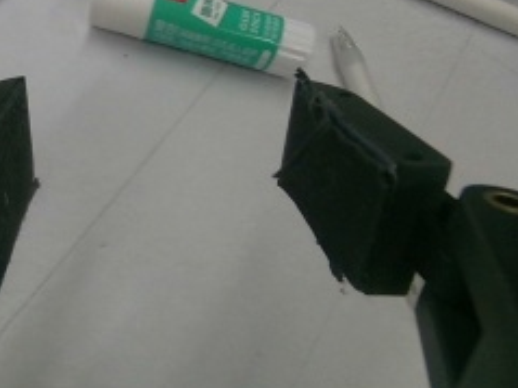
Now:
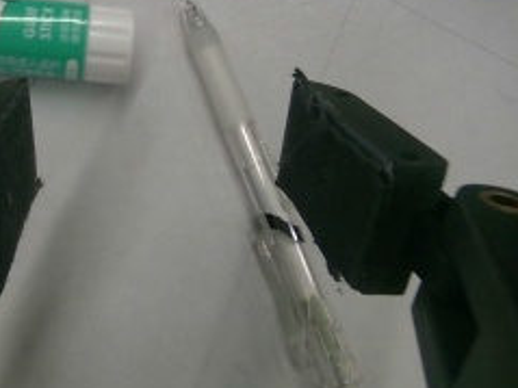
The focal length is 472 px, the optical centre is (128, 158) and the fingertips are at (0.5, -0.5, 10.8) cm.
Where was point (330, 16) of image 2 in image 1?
[443, 61]
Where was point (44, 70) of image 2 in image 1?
[243, 56]
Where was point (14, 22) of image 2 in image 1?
[233, 17]
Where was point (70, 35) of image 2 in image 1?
[271, 33]
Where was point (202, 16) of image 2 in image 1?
[351, 41]
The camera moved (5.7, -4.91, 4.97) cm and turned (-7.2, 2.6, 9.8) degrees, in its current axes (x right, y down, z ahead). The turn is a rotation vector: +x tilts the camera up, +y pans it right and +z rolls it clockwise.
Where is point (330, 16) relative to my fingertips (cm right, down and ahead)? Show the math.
Same point in image 1: (443, 61)
Lens distortion: small
Corrected for the turn = (443, 61) rotated by (7.2, -2.6, -9.8) degrees = (399, -51)
Parallax in x = 399 - 330 = 69 px
Pixels from centre = 399 - 128 = 271 px
Depth = (focal length · move right - pixels from centre · move ahead) / parallax = (472 · 5.7 - 271 · 4.97) / 69 = (2690.4 - 1346.87) / 69 = 1343.53 / 69 = 19.5 cm
Right of the camera = (x - centre x) · depth / focal length = (330 - 128) · 19.5 / 472 = 8.3 cm
Down from the camera = (y - centre y) · depth / focal length = (16 - 158) · 19.5 / 472 = -5.9 cm
Offset = (right, down, depth) - fingertips = (8.3, -5.9, 19.5) - (0.5, -0.5, 10.8) = (7.8, -5.4, 8.7) cm
Between the fingers? no
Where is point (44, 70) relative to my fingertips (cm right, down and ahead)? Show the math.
Same point in image 1: (243, 56)
Lens distortion: small
Corrected for the turn = (243, 56) rotated by (7.2, -2.6, -9.8) degrees = (200, -24)
Parallax in x = 200 - 44 = 156 px
Pixels from centre = 200 - 128 = 72 px
Depth = (focal length · move right - pixels from centre · move ahead) / parallax = (472 · 5.7 - 72 · 4.97) / 156 = (2690.4 - 357.84) / 156 = 2332.56 / 156 = 15.0 cm
Right of the camera = (x - centre x) · depth / focal length = (44 - 128) · 15.0 / 472 = -2.7 cm
Down from the camera = (y - centre y) · depth / focal length = (70 - 158) · 15.0 / 472 = -2.8 cm
Offset = (right, down, depth) - fingertips = (-2.7, -2.8, 15.0) - (0.5, -0.5, 10.8) = (-3.2, -2.3, 4.2) cm
Between the fingers? no
